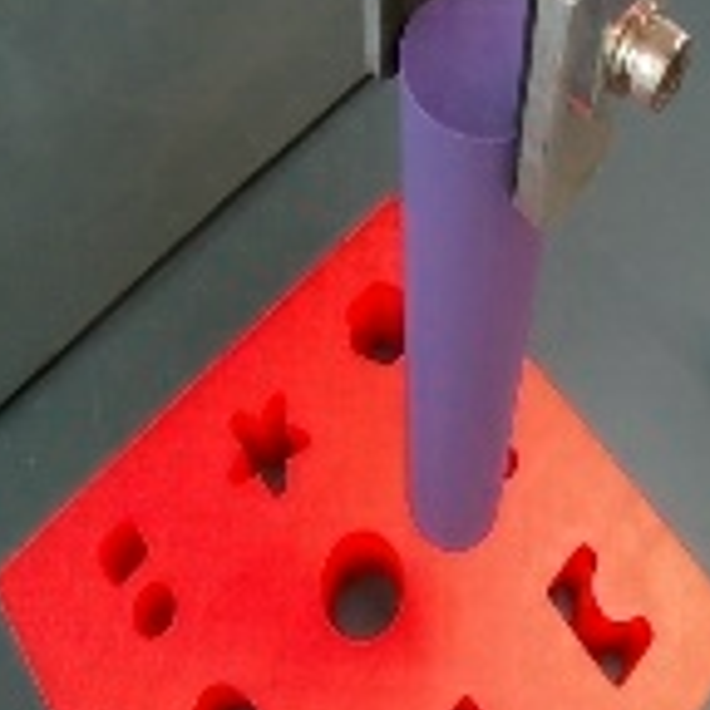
(1) Need depth of the red block at x=160, y=534 from the camera. A rough figure will do.
Solution: Maybe 35cm.
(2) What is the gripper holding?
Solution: A purple cylinder
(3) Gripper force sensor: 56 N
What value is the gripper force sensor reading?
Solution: The gripper force sensor reads 56 N.
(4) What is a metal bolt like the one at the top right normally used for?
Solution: It is normally used to fasten parts together.
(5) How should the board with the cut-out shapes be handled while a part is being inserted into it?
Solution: Keep it steady and flat so that the holes don't shift during the insertion.
